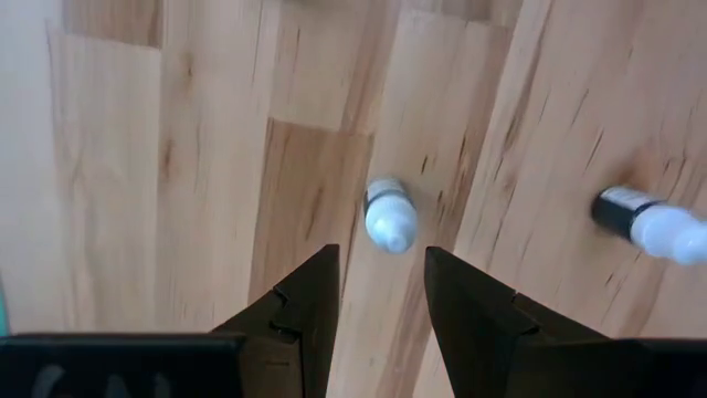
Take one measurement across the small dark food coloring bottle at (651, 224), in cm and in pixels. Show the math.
True size ≈ 1.9 cm
Endpoints: (642, 248), (661, 201)
Size in the image = √((661 − 642)² + (248 − 201)²) = 51 px
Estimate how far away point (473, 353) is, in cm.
7.4
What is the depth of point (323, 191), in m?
0.15
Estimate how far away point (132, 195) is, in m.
0.15
